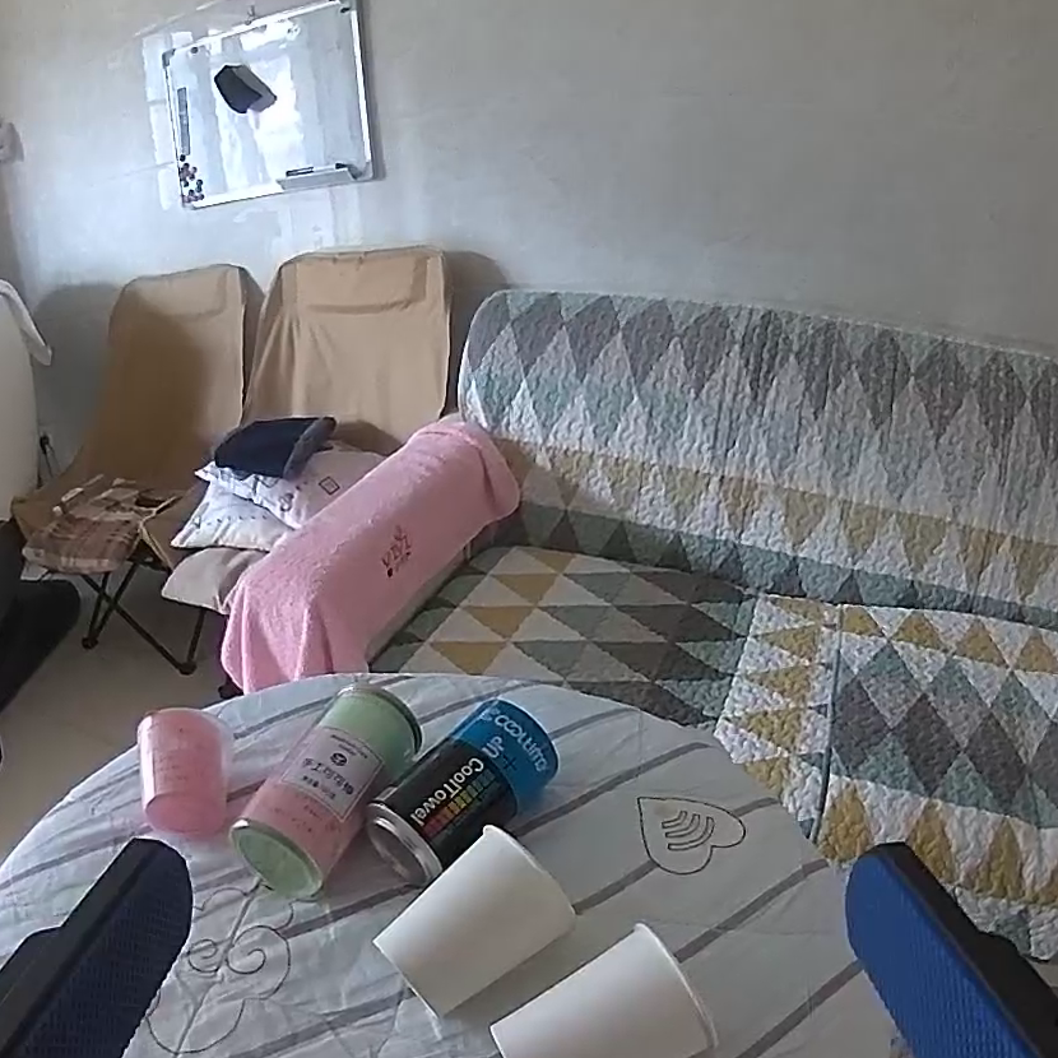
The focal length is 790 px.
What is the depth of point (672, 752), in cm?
53.5
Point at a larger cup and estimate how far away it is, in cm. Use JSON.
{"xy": [623, 1016], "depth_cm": 32.1}
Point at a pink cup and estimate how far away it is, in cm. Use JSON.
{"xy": [184, 746], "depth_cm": 48.4}
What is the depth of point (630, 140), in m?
1.27
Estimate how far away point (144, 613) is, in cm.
202.5
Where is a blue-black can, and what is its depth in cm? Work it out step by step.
Pixel: (496, 764)
Opposite edges: (388, 857), (538, 725)
Apparent size = sqrt((538 - 388)^2 + (857 - 725)^2) = 200 px
Physical size ≈ 12.2 cm
Depth = focal length * physical size / apparent size = 790 * 12.2 / 200 = 48.2 cm
